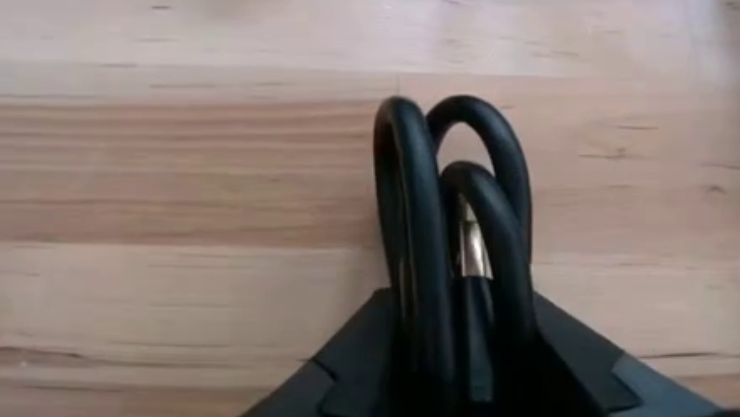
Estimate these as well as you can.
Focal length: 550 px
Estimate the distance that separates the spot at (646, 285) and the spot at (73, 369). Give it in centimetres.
11 cm
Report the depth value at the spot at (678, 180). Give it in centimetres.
12 cm
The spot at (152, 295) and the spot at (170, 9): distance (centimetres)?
7 cm
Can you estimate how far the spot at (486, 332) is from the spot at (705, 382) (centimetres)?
6 cm
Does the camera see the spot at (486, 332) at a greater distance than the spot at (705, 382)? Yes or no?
no
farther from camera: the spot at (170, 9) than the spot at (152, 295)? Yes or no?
yes
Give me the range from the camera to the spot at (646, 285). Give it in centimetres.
11 cm
